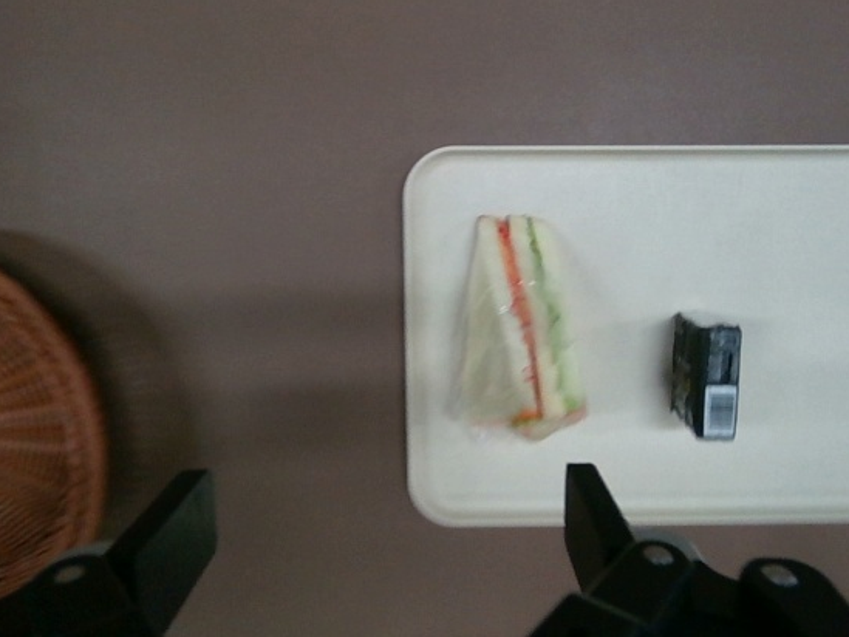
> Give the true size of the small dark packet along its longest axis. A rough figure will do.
Around 7 centimeters long.
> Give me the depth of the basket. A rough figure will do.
Approximately 42 centimeters.
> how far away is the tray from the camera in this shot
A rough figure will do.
I'd say 41 centimeters.
